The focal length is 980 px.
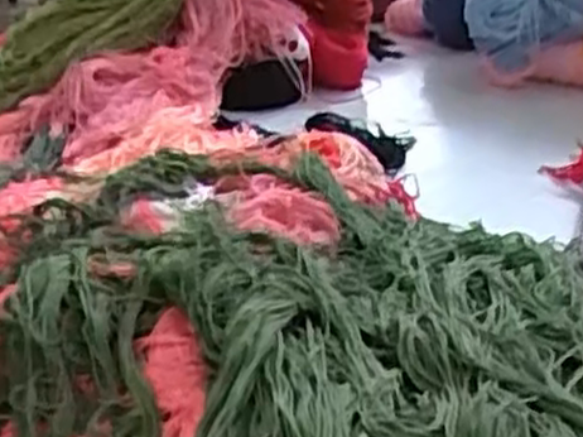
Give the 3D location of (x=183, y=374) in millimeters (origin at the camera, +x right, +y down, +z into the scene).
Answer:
(-53, 76, 480)

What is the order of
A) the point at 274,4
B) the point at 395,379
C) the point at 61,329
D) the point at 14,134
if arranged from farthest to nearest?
the point at 274,4 → the point at 14,134 → the point at 61,329 → the point at 395,379

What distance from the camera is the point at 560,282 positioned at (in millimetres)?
509

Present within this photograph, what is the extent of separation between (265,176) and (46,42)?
16.00 inches

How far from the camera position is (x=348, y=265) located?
0.563 metres

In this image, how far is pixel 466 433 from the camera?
0.401m

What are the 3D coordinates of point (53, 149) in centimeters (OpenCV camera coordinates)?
(-20.7, -6.0, 84.9)

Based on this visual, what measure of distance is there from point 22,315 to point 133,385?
7.0 centimetres

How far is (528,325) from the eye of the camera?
476 mm

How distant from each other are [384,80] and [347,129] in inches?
9.69

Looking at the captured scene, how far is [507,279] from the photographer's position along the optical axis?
51.3 cm

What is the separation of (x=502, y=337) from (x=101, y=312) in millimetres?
203

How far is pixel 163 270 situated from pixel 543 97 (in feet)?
1.833

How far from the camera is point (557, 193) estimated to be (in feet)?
2.511

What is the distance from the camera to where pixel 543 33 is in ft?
3.042

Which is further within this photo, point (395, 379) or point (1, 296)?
point (1, 296)

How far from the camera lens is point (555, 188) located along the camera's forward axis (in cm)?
77.5

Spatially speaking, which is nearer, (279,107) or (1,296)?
(1,296)

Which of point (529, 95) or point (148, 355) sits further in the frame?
point (529, 95)

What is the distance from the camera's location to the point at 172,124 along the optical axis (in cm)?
85.6

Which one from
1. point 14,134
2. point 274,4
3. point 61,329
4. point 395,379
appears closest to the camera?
point 395,379

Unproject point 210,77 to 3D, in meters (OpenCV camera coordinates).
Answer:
(-0.076, -0.132, 0.912)

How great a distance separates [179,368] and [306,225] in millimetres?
156
